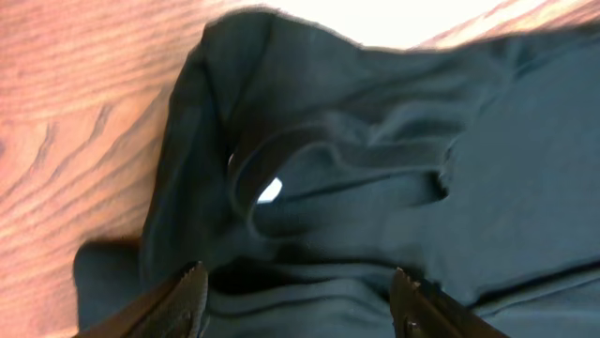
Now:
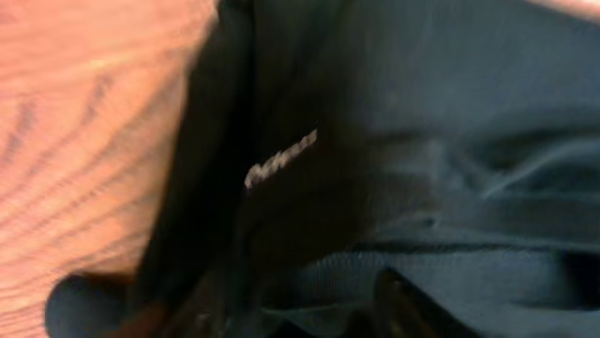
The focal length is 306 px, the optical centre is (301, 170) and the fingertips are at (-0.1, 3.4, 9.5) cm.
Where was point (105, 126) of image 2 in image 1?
[108, 136]
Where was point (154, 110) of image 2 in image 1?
[141, 125]
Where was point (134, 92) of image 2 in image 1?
[127, 113]
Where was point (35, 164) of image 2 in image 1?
[58, 166]
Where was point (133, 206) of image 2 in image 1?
[131, 189]
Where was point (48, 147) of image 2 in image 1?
[67, 154]
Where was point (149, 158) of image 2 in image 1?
[141, 155]
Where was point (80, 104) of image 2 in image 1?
[90, 123]
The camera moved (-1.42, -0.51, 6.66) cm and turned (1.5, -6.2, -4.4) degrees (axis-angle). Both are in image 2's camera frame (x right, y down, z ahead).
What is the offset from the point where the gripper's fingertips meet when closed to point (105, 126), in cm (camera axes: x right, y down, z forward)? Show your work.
Match in image 1: (108, 136)
Lens distortion: small
Corrected for the turn = (108, 136) rotated by (-1.5, 6.2, 4.4) degrees = (155, 133)
Parallax in x = 155 − 105 = 50 px
Pixels from centre = 155 − 301 = -146 px
Depth = (focal length × move right − pixels from centre × move ahead) / parallax = (306 × (-1.42) − (-146) × 6.66) / 50 = (-434.52 − (-972.36)) / 50 = 537.84 / 50 = 10.8 cm
Right of the camera ≈ -7.1 cm
Down from the camera ≈ -1.5 cm
Offset = (right, down, depth) − fingertips = (-7.1, -1.5, 10.8) − (-0.1, 3.4, 9.5) = (-7.0, -4.9, 1.3) cm
Would the fingertips close on that exact spot? no
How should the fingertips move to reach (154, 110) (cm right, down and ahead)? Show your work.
Match in image 1: (141, 125)
Lens distortion: small
Corrected for the turn = (141, 125) rotated by (-1.5, 6.2, 4.4) degrees = (185, 125)
Parallax in x = 185 − 154 = 31 px
Pixels from centre = 185 − 301 = -116 px
Depth = (focal length × move right − pixels from centre × move ahead) / parallax = (306 × (-1.42) − (-116) × 6.66) / 31 = (-434.52 − (-772.56)) / 31 = 338.04 / 31 = 10.9 cm
Right of the camera = (x − centre x) × depth / focal length = (154 − 301) × 10.9 / 306 = -5.2 cm
Down from the camera = (y − centre y) × depth / focal length = (110 − 170) × 10.9 / 306 = -2.1 cm
Offset = (right, down, depth) − fingertips = (-5.2, -2.1, 10.9) − (-0.1, 3.4, 9.5) = (-5.1, -5.5, 1.4) cm
Would the fingertips close on that exact spot? no
